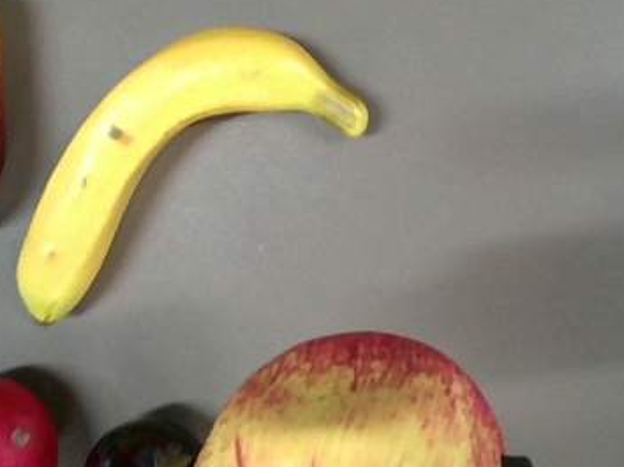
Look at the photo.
Camera distance of the banana at [133, 127]?
(A) 0.31 meters
(B) 0.19 meters
(C) 0.80 meters
(D) 0.50 meters
A

Camera distance of the spot at pixel [270, 370]?
(A) 0.21 meters
(B) 0.15 meters
(C) 0.11 meters
B

Camera distance of the spot at pixel [106, 381]?
(A) 0.20 meters
(B) 0.37 meters
B

Camera distance of the spot at pixel [607, 76]?
(A) 0.31 meters
(B) 0.58 meters
A

